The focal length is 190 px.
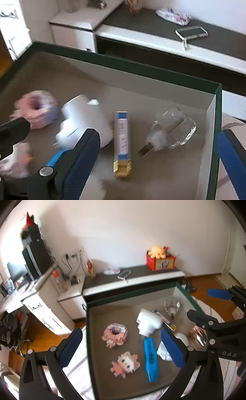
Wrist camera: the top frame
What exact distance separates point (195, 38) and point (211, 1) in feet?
0.874

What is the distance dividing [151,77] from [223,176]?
5.96 inches

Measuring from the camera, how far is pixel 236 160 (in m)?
0.080

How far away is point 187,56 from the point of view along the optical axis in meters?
0.805

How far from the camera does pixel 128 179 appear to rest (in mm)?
200

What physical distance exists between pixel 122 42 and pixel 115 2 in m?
0.341

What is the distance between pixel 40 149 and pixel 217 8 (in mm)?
1080

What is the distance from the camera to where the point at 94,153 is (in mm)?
107

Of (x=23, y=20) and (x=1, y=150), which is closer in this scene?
(x=1, y=150)

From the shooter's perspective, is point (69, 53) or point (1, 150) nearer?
point (1, 150)

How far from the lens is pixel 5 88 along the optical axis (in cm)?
23.7

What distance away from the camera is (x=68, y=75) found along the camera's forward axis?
0.292 m

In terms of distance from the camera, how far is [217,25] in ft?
3.168

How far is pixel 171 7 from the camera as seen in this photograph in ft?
3.335

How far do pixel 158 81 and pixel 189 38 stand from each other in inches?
29.03

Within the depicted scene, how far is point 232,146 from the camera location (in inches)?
3.43

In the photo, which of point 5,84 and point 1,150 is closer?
point 1,150

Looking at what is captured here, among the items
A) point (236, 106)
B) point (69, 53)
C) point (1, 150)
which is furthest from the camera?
point (236, 106)

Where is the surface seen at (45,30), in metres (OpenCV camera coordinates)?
(-0.445, -0.367, 0.973)

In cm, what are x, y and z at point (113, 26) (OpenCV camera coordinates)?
(-5.9, -37.2, 95.0)

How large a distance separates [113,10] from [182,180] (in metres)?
1.056

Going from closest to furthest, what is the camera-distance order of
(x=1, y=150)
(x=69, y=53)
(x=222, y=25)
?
(x=1, y=150)
(x=69, y=53)
(x=222, y=25)

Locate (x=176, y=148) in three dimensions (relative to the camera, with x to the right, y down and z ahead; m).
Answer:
(0.062, 0.058, 0.219)
